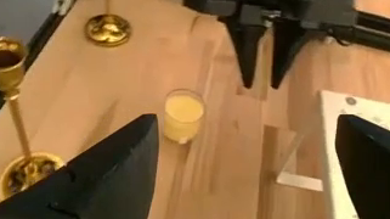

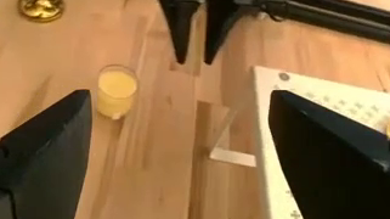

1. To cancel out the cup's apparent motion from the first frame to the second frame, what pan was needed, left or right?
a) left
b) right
a
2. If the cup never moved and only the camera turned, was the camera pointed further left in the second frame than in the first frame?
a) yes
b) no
b
